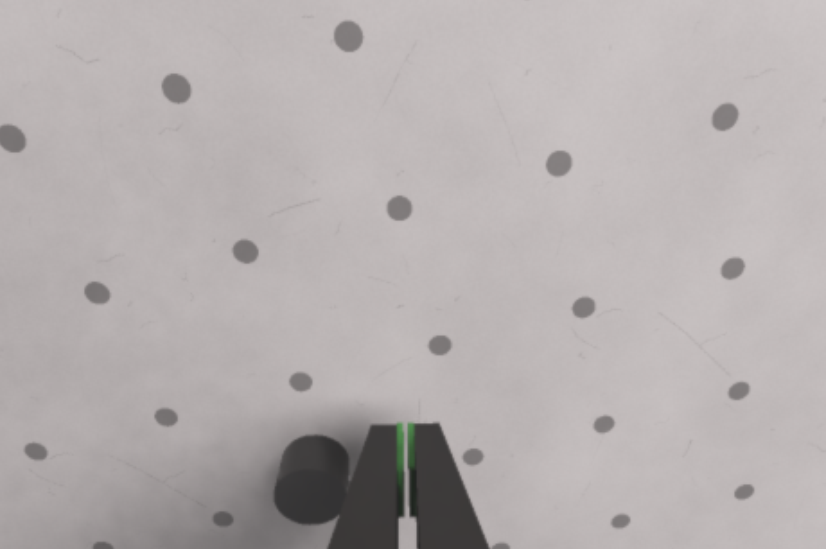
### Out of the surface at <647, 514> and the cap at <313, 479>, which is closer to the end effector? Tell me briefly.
closer: the cap at <313, 479>

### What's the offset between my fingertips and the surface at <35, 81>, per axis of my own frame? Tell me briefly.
Looks like 8.8cm left, 9.6cm up and 2.1cm forward.

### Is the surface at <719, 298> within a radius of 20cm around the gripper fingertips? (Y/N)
Y

